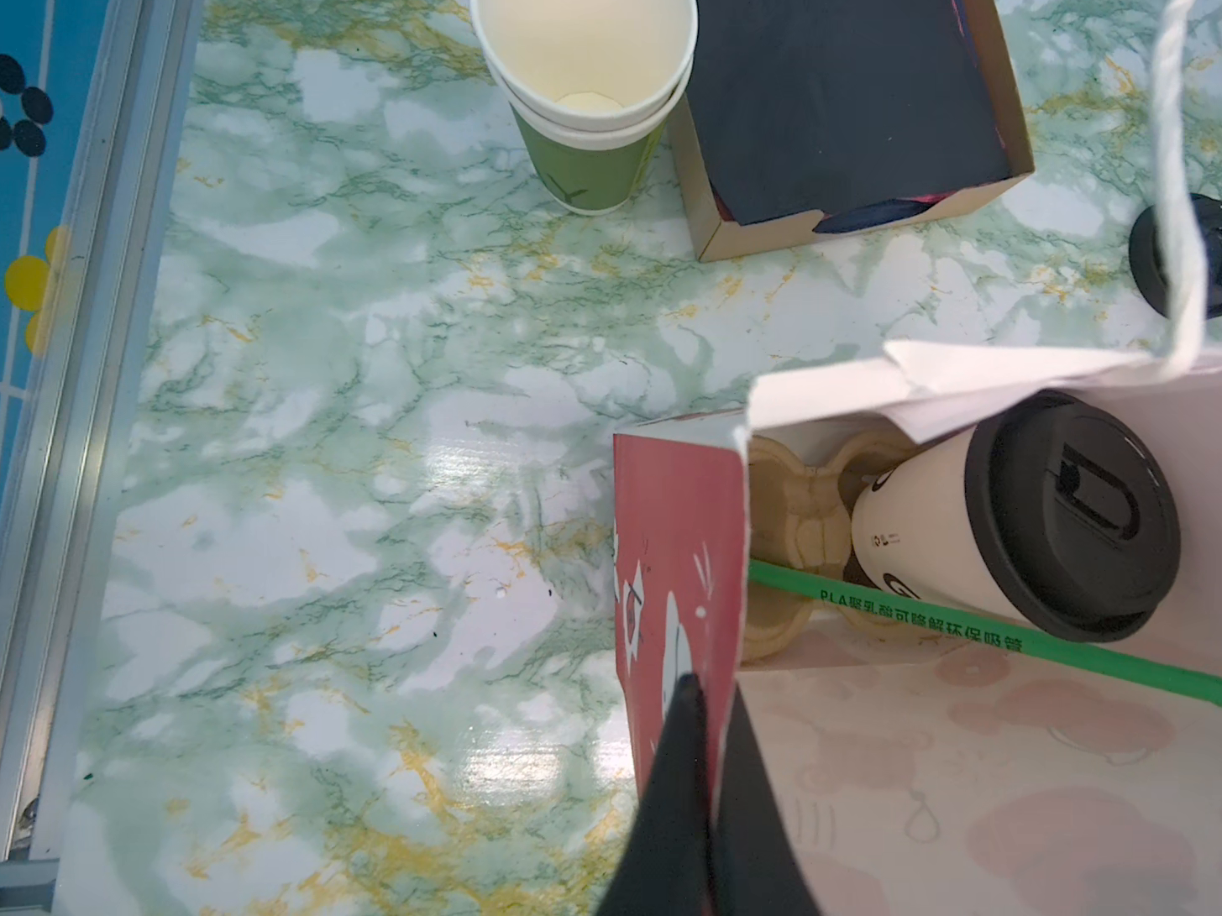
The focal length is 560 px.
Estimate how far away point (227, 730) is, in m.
0.276
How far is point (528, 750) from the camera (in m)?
0.302
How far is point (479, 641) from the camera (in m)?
0.304
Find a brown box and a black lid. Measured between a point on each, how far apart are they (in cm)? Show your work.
Brown box: pixel (721, 238), depth ≈ 32.1 cm
Black lid: pixel (1067, 497), depth ≈ 19.8 cm
Offset across the image ≈ 16.3 cm
Depth offset = 32.1 - 19.8 = 12.3 cm
Total distance = √(offset across the image² + depth offset²) = √(16.3² + 12.3²) = 20.4 cm
